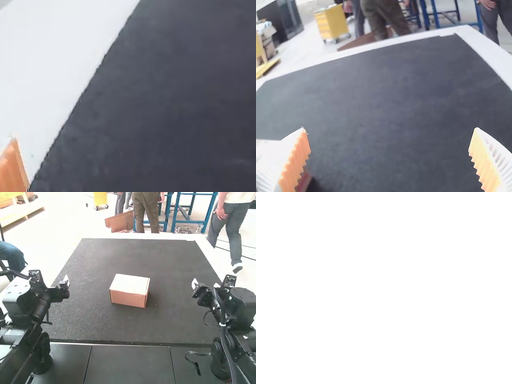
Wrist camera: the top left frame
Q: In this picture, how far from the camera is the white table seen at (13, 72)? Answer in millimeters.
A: 636mm
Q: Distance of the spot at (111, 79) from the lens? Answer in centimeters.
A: 58.3cm
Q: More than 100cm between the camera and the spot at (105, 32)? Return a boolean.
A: false
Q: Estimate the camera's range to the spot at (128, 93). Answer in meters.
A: 0.554m
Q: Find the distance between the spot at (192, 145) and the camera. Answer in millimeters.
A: 459mm
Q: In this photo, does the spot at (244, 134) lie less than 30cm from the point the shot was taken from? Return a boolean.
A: false
